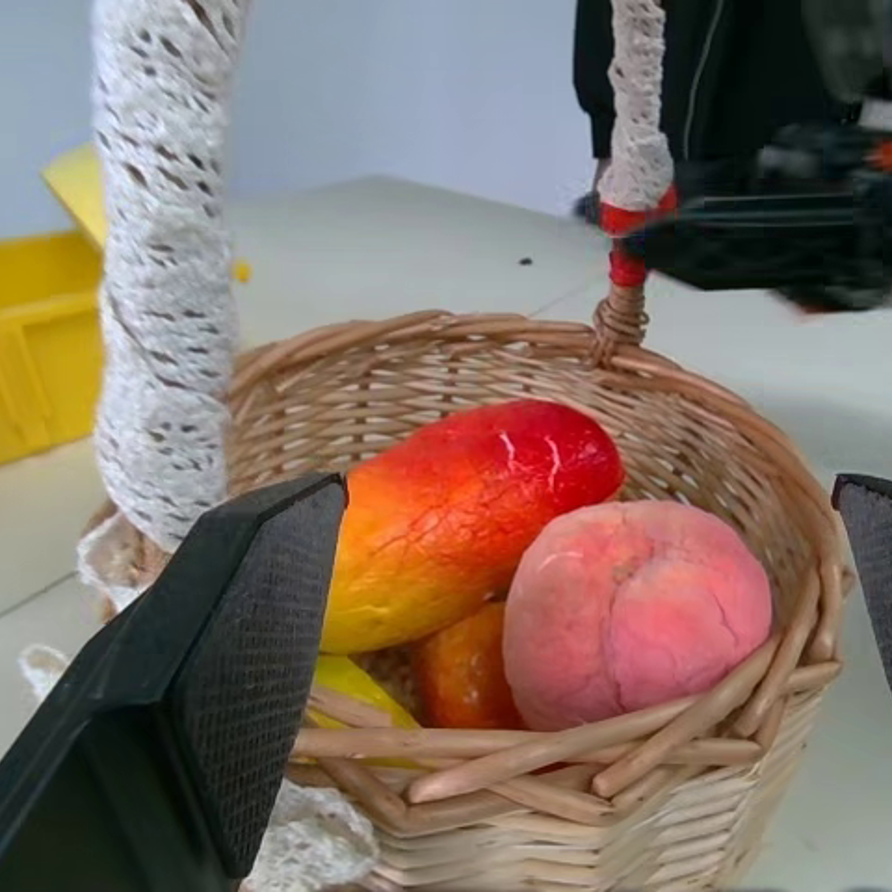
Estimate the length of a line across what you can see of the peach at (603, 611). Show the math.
Physical size ~ 6.5 cm
Edge pixels: (502, 638), (762, 569)
Size in the image = sqrt((762 - 502)**2 + (638 - 569)**2) = 269 px
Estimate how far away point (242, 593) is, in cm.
6.9
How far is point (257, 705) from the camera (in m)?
0.07
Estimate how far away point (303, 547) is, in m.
0.09
